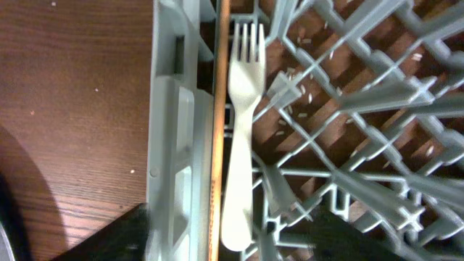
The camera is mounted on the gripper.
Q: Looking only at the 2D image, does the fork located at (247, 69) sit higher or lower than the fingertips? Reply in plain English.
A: In the 2D image, the fork located at (247, 69) appears higher than the fingertips.
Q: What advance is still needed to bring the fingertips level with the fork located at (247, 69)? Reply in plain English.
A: Approximately 0.101 metres.
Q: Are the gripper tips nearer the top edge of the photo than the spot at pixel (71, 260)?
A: Yes.
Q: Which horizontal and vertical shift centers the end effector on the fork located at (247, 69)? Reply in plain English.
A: 0.012 metres right and 0.040 metres up in the gripper's frame.
